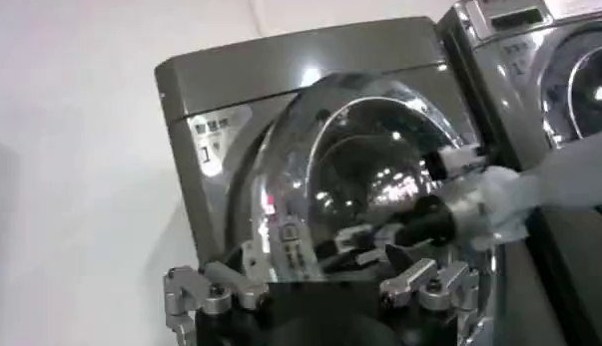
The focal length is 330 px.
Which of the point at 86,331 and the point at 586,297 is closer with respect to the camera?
the point at 586,297

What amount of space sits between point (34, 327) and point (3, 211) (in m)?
0.42

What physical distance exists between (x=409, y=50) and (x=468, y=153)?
16.74 inches

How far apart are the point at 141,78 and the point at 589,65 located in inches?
59.84

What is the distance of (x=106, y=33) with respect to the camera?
142.0 centimetres

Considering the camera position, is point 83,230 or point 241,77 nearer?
point 241,77

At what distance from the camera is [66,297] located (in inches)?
43.89

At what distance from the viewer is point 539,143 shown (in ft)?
2.50

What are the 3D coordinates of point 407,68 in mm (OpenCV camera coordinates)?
(240, -236, 740)

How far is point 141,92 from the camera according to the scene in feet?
4.51

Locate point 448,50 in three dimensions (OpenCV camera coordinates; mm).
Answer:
(390, -324, 867)

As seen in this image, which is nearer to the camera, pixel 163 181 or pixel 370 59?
pixel 370 59

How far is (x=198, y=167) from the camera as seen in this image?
59.9 centimetres

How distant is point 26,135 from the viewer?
124.4cm

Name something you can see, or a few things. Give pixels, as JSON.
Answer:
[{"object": "ajar door", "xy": [362, 168]}]

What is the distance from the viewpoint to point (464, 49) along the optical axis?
82.6 centimetres

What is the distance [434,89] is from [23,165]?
4.676ft

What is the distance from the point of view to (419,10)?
5.818 ft
